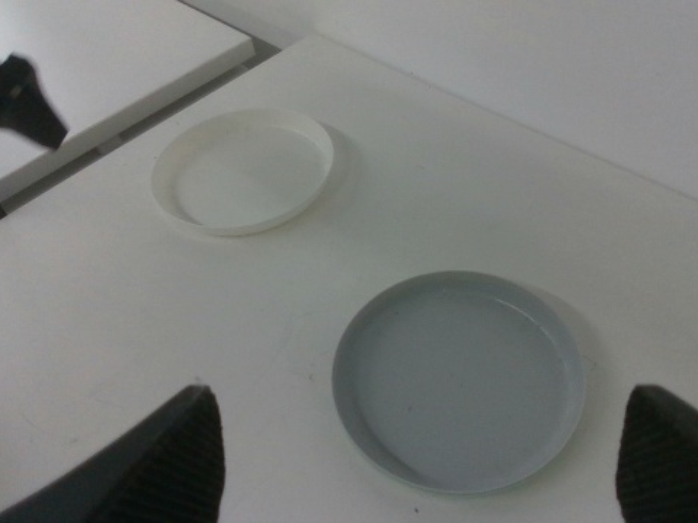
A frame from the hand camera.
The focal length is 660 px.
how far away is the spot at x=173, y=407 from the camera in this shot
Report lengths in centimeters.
10.6 centimeters

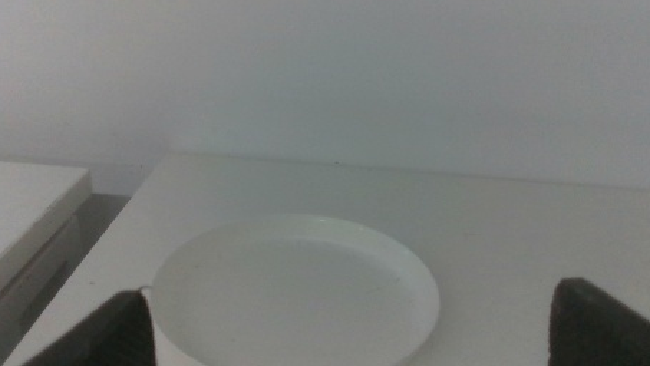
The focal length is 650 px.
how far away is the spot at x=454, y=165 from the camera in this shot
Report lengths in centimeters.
63.8 centimeters

